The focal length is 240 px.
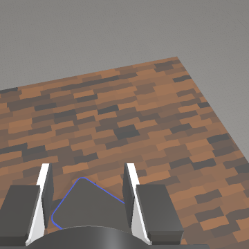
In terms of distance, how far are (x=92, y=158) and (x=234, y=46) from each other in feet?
5.495

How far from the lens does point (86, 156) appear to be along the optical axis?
369mm

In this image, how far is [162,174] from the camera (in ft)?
1.213

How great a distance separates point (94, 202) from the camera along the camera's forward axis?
12.77 inches

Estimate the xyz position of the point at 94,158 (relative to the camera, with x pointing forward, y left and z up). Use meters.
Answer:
(0.369, 0.048, -0.054)

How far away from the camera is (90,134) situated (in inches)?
15.40

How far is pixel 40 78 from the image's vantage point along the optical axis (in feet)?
4.542

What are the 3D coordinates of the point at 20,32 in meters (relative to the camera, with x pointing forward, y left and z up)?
(1.595, 0.726, 0.647)

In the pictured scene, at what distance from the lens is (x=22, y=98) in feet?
1.360

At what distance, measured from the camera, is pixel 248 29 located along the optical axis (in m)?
1.849

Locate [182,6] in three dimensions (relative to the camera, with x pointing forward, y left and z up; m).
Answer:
(1.941, -0.441, 0.921)

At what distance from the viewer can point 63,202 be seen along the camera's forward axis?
31.9cm

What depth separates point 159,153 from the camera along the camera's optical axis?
388 millimetres
